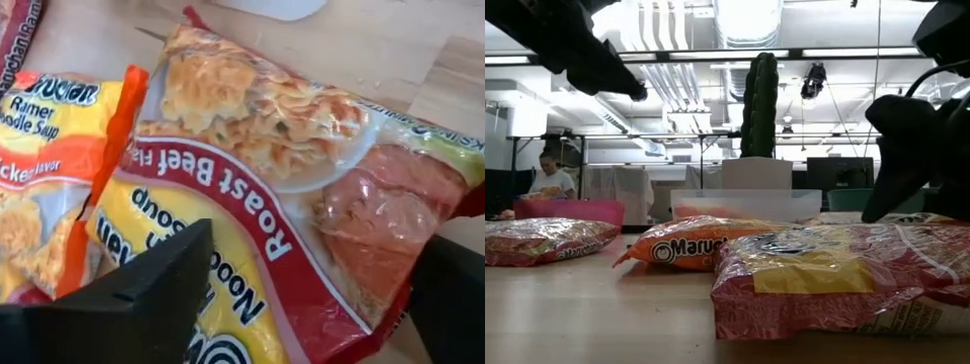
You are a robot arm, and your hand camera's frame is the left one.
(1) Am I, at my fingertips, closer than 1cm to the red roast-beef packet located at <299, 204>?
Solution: no
